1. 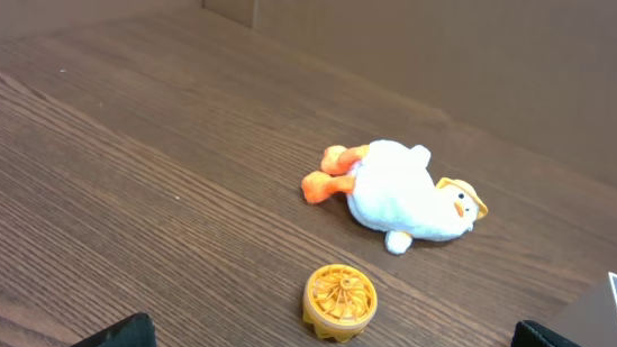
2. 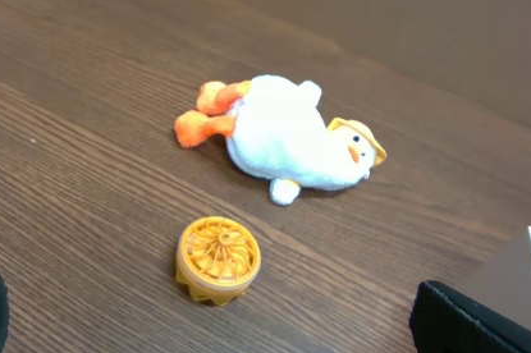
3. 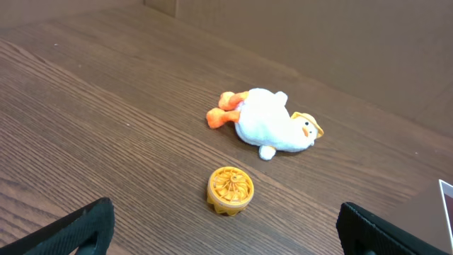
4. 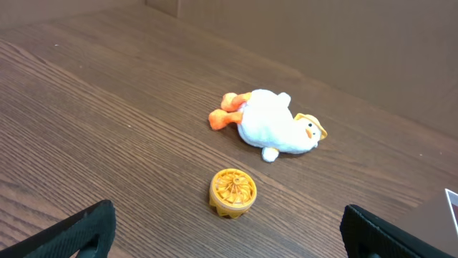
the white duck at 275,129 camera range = 30.8 centimeters
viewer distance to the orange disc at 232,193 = 24.6 centimeters
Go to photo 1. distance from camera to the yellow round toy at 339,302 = 24.6 centimeters
